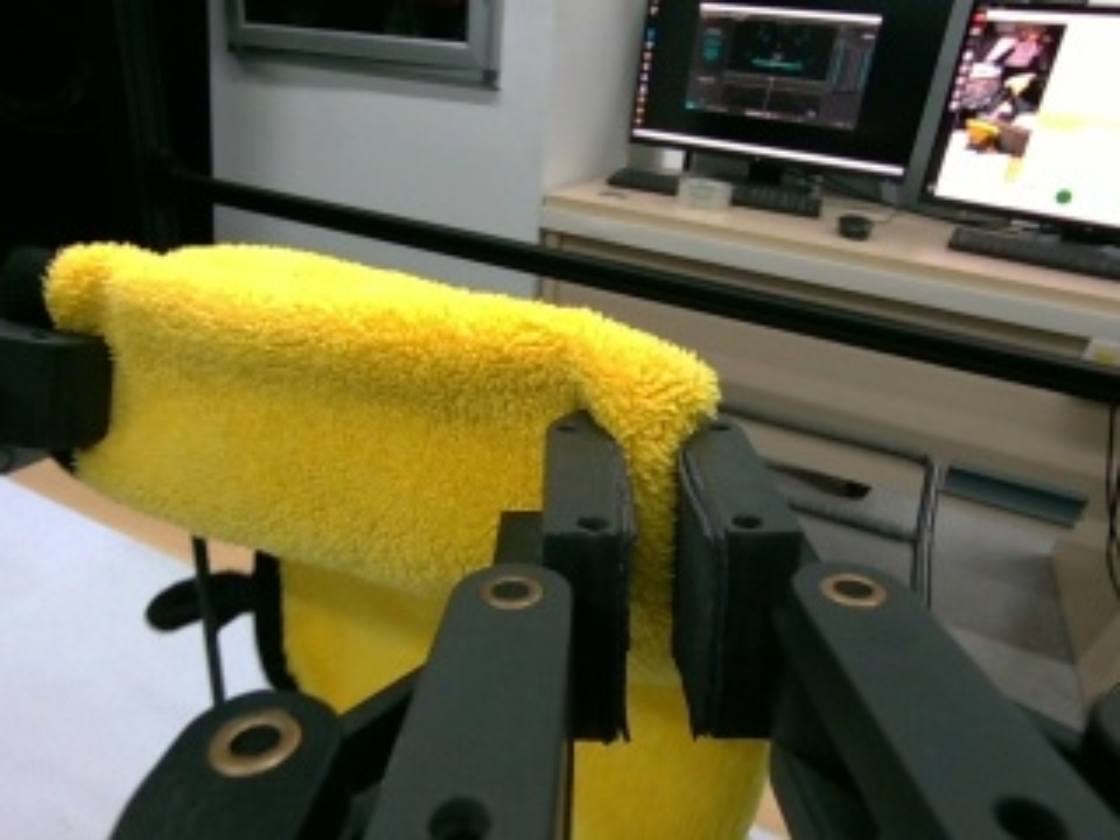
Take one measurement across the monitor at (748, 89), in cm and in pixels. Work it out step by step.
Physical size ≈ 60.8 cm
Opposite edges: (635, 89), (929, 89)
Size in the image = 929 - 635 = 294 px
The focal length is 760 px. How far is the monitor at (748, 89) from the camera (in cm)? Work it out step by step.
Distance = focal length * physical size / size in the image = 760 * 60.8 / 294 = 157.2 cm
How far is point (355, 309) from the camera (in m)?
0.114
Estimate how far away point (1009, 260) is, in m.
1.291
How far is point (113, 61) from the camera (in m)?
1.330
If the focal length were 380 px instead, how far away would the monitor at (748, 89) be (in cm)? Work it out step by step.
Distance = focal length * physical size / size in the image = 380 * 60.8 / 294 = 78.6 cm
